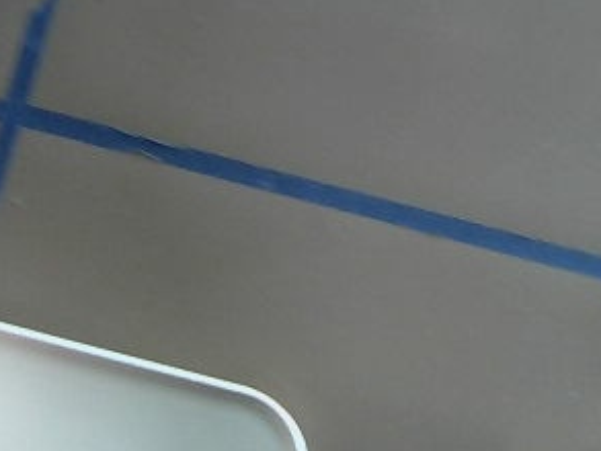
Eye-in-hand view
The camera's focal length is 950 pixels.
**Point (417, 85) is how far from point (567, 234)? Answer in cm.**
9.3

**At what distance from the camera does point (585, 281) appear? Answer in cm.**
42.2

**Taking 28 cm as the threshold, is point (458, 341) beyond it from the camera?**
Yes

